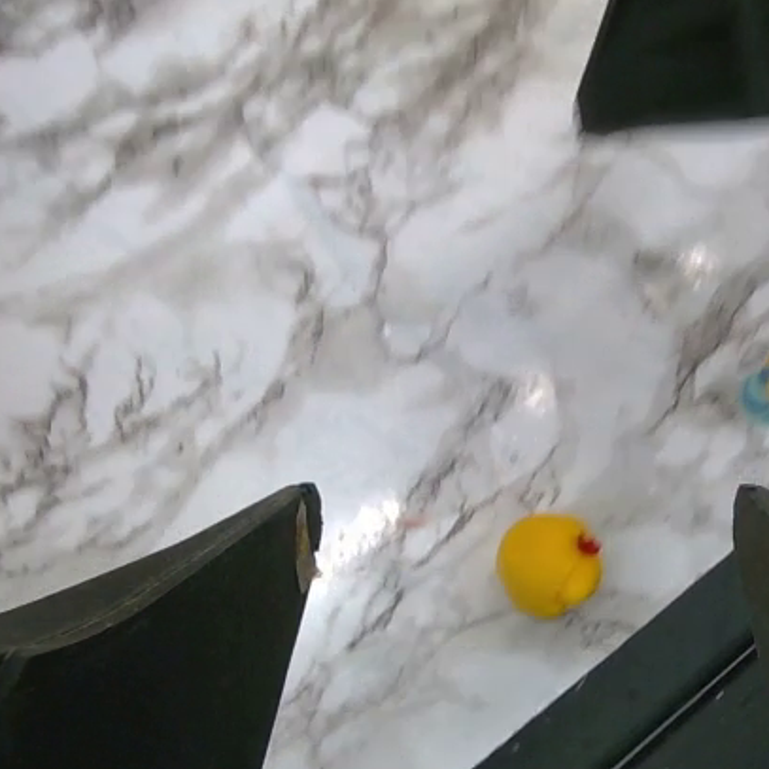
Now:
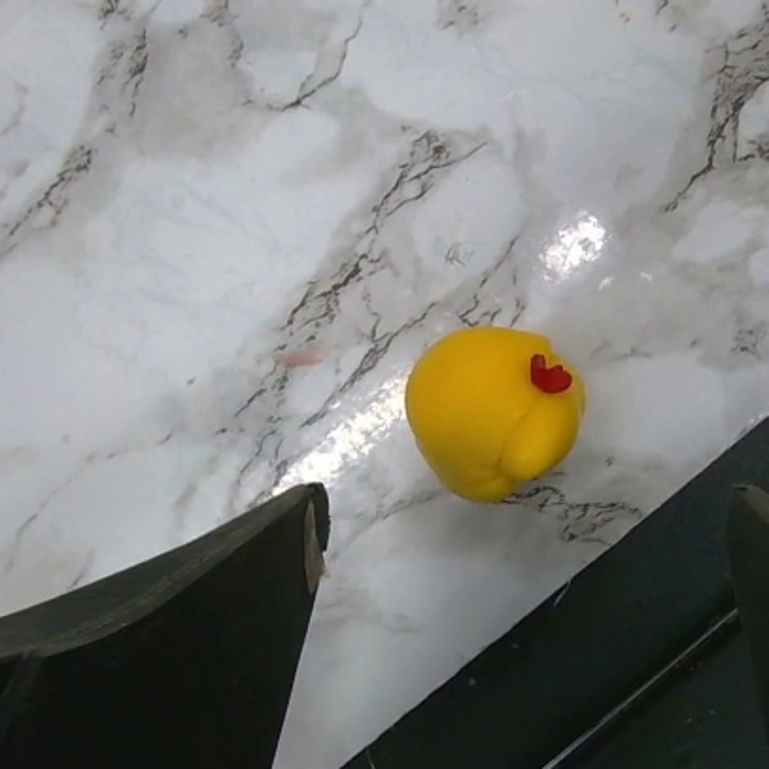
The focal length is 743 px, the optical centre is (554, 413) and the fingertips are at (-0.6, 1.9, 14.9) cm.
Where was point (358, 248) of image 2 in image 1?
[453, 451]
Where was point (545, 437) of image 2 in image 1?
[584, 580]
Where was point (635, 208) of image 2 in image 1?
[630, 431]
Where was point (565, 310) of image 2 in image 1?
[586, 496]
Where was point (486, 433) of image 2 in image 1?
[551, 578]
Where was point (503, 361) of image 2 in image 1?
[562, 536]
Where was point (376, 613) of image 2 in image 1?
[458, 695]
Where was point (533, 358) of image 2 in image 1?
[580, 534]
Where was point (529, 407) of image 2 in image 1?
[577, 562]
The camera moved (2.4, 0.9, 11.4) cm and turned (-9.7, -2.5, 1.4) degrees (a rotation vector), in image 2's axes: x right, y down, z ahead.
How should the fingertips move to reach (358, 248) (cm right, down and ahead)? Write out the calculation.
Match in image 1: (453, 451)
Lens distortion: small
Corrected for the turn = (453, 451) rotated by (9.7, 2.5, -1.4) degrees = (485, 327)
Shift in x = 485 − 358 = 127 px
Pixels from centre = 485 − 554 = -69 px
Depth = (focal length × move right − pixels from centre × move ahead) ÷ shift = (743 × 2.4 − (-69) × 11.4) ÷ 127 = (1783.2 − (-786.6)) ÷ 127 = 2569.8 ÷ 127 = 20.2 cm
Right of the camera = (x − centre x) × depth ÷ focal length = (358 − 554) × 20.2 ÷ 743 = -5.3 cm
Down from the camera = (y − centre y) × depth ÷ focal length = (248 − 413) × 20.2 ÷ 743 = -4.5 cm
Offset = (right, down, depth) − fingertips = (-5.3, -4.5, 20.2) − (-0.6, 1.9, 14.9) = (-4.7, -6.4, 5.3) cm
Between the fingers? no
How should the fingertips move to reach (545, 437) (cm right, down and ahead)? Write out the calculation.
Match in image 1: (584, 580)
Lens distortion: small
Corrected for the turn = (584, 580) rotated by (9.7, 2.5, -1.4) degrees = (618, 451)
Shift in x = 618 − 545 = 73 px
Pixels from centre = 618 − 554 = 64 px
Depth = (focal length × move right − pixels from centre × move ahead) ÷ shift = (743 × 2.4 − 64 × 11.4) ÷ 73 = (1783.2 − 729.6) ÷ 73 = 1053.6 ÷ 73 = 14.4 cm
Right of the camera = (x − centre x) × depth ÷ focal length = (545 − 554) × 14.4 ÷ 743 = -0.2 cm
Down from the camera = (y − centre y) × depth ÷ focal length = (437 − 413) × 14.4 ÷ 743 = 0.5 cm
Offset = (right, down, depth) − fingertips = (-0.2, 0.5, 14.4) − (-0.6, 1.9, 14.9) = (0.4, -1.4, -0.5) cm
Between the fingers? maybe
